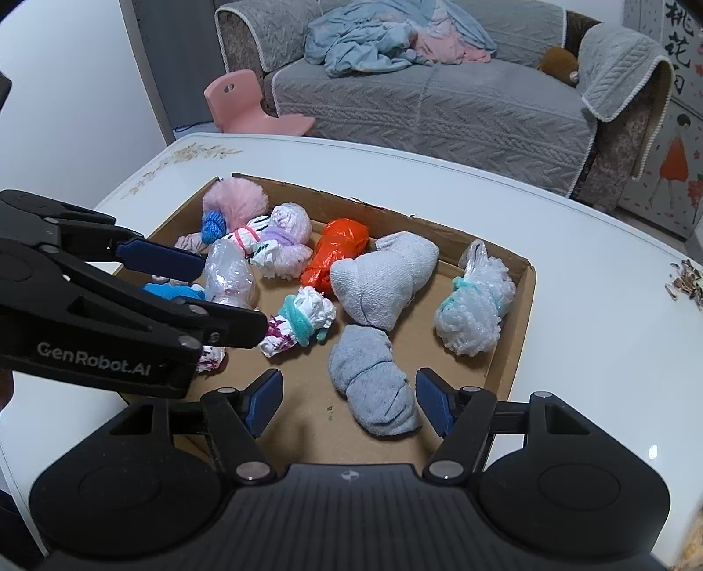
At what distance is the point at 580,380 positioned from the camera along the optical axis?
19.1 centimetres

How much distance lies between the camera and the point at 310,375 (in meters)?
0.213

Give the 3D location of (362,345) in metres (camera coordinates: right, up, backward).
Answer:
(0.003, -0.022, -0.193)

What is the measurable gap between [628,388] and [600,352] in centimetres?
3.8

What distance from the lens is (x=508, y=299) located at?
0.204 metres

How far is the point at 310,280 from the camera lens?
0.224 m

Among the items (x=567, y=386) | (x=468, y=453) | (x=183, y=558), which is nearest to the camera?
(x=183, y=558)

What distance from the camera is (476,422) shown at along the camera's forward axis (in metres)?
0.078

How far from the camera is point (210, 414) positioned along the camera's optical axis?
80 mm

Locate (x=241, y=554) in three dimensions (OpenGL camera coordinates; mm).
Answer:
(-17, -36, -36)

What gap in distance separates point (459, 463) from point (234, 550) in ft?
0.155

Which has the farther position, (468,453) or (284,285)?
(284,285)

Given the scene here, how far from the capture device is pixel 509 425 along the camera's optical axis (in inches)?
3.38

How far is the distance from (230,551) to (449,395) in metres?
0.085

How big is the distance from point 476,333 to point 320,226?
0.163m

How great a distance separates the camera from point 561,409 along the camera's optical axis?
0.078 metres

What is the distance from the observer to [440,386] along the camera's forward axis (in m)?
0.112

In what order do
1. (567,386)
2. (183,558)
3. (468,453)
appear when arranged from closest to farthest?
(183,558) → (468,453) → (567,386)

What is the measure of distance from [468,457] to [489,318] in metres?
0.140

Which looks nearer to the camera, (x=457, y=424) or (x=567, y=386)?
(x=457, y=424)

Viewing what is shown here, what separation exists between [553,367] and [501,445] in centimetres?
7.0

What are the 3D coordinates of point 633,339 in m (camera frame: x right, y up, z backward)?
(0.234, -0.026, -0.201)

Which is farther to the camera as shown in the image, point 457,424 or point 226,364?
point 226,364
